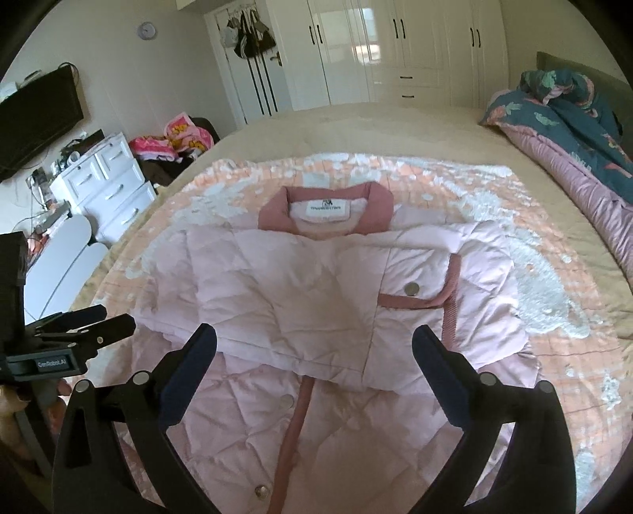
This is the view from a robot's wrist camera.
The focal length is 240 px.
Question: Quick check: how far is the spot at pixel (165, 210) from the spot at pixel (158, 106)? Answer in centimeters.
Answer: 190.4 centimeters or so.

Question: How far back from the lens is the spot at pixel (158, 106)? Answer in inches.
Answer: The spot at pixel (158, 106) sits about 61.6 inches away.

